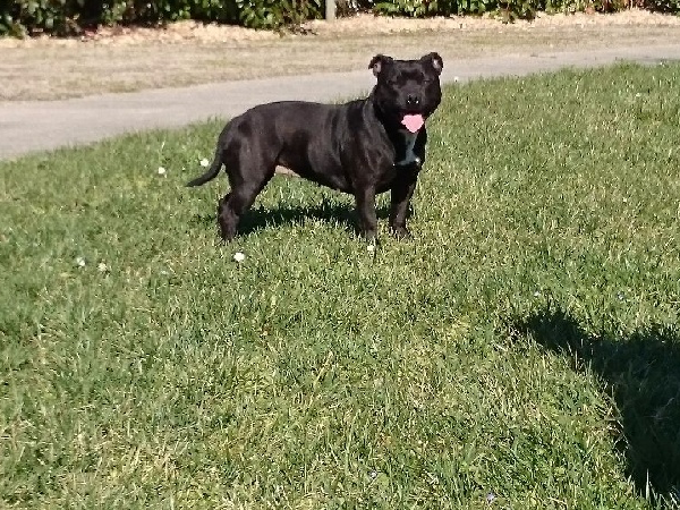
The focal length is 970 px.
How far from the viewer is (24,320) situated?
14.8 ft

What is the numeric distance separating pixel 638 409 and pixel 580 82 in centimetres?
831

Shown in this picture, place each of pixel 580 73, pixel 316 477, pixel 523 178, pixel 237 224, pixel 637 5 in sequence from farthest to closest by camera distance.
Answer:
pixel 637 5
pixel 580 73
pixel 523 178
pixel 237 224
pixel 316 477

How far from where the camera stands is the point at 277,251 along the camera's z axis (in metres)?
5.42

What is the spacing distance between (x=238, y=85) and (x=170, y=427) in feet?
31.0

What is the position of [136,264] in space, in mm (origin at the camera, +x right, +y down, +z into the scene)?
(-1116, 53, 5375)

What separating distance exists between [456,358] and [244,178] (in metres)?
2.25

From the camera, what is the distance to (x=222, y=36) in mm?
17909

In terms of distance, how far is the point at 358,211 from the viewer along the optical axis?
5.74m

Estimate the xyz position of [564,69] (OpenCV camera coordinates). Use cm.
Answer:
(297, -245, 1273)

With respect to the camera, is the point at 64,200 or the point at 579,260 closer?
the point at 579,260

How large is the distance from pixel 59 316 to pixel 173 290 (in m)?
0.59

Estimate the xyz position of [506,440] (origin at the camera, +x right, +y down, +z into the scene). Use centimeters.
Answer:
(57, 64, 333)

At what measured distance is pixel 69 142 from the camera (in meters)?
9.28

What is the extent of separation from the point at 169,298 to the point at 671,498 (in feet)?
8.55

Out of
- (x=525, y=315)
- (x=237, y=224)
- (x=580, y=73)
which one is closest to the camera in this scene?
(x=525, y=315)

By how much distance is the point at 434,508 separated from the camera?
302 centimetres

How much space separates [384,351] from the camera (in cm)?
409

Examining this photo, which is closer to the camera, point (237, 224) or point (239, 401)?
point (239, 401)

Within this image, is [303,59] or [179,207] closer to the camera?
[179,207]

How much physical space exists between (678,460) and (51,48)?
48.7 ft

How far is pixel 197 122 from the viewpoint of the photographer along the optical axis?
960 centimetres

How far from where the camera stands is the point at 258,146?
577cm
